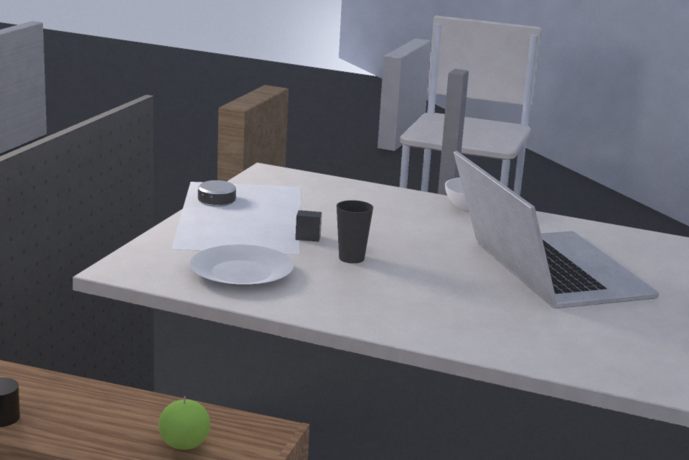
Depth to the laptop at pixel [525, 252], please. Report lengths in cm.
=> 227 centimetres
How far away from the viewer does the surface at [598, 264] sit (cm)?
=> 243 centimetres
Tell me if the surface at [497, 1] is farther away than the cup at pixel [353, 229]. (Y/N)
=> Y
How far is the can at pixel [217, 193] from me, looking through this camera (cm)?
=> 264 centimetres
